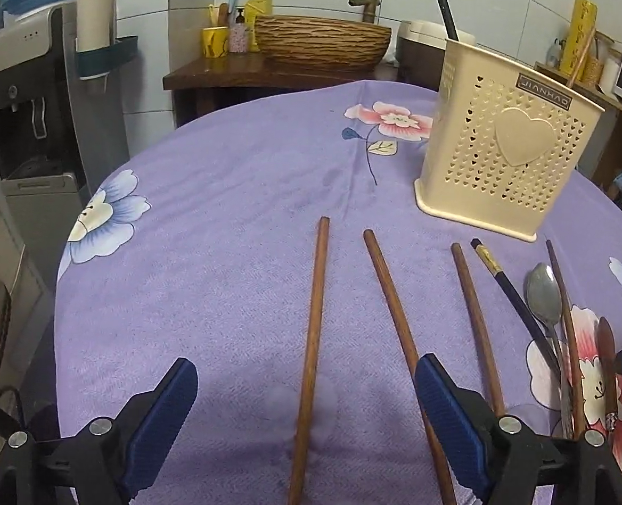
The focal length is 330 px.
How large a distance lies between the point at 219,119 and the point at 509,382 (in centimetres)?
42.2

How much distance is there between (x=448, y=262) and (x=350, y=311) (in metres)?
0.097

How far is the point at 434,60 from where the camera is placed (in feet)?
2.092

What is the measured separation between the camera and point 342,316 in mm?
192

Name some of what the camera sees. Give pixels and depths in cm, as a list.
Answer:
- cream perforated utensil holder [508,155]: 22.6 cm
- purple flowered cloth [210,245]: 22.5 cm

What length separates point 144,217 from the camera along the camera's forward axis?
0.241 m

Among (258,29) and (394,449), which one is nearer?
(394,449)

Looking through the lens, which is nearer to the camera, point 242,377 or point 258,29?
point 242,377

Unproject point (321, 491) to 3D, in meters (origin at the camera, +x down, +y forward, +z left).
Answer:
(0.105, 0.116, -0.005)

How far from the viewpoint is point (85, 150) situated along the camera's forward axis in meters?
0.638

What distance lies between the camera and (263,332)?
0.584ft

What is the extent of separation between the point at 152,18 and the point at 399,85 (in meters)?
0.650

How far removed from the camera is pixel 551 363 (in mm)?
173

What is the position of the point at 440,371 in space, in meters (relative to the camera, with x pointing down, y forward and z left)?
(0.038, 0.096, -0.042)

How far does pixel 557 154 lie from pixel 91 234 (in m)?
0.392

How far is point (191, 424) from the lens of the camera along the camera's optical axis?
133 millimetres

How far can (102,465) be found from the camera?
2.00 inches

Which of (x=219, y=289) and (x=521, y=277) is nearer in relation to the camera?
(x=219, y=289)
